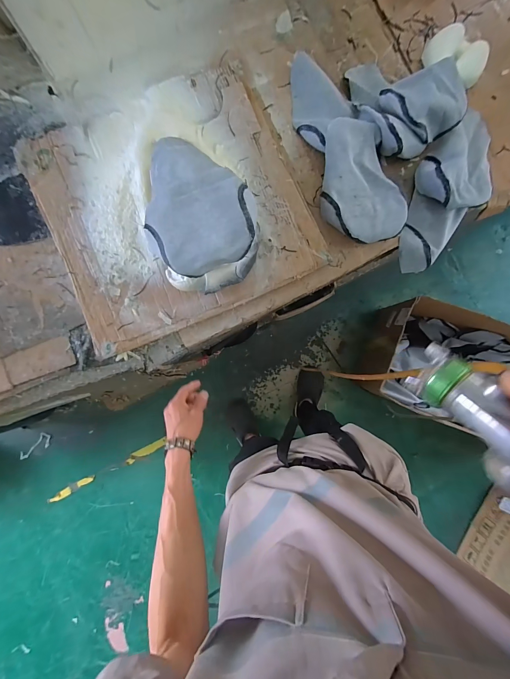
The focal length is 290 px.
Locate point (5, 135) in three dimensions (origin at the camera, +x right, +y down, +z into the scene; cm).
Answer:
(-60.8, -49.8, 69.7)

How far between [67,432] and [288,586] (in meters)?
1.562

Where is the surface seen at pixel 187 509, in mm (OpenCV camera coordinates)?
(-106, 266, 446)

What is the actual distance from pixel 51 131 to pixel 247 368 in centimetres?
107.8

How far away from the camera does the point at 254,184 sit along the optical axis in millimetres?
688

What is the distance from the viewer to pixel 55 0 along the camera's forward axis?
2.011 feet

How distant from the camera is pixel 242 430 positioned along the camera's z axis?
1.401 meters

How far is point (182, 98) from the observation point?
2.277 feet

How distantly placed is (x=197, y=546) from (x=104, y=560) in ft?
4.669

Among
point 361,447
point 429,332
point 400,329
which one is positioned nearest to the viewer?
point 361,447

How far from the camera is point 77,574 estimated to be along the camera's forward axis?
1.399 meters

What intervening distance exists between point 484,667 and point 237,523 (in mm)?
288

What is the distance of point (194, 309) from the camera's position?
27.17 inches

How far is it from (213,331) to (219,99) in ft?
1.869

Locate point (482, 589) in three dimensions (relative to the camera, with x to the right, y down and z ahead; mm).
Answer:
(208, 229, 261)

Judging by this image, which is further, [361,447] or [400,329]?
[400,329]

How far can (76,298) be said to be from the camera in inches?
27.20

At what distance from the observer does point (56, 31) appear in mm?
644

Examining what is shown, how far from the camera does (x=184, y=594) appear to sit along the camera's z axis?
1.232 feet

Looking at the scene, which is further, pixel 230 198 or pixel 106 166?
pixel 106 166

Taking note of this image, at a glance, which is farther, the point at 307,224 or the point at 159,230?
the point at 307,224

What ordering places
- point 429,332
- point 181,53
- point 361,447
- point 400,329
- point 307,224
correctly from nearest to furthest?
point 361,447
point 307,224
point 181,53
point 400,329
point 429,332

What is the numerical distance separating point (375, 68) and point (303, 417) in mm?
1220
